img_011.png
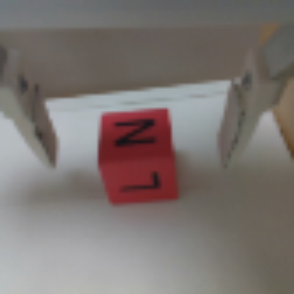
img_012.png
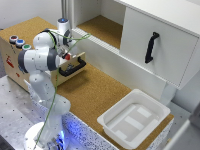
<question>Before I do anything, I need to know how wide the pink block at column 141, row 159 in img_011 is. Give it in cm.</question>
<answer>3.1</answer>
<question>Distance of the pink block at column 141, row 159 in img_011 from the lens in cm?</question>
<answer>15.4</answer>
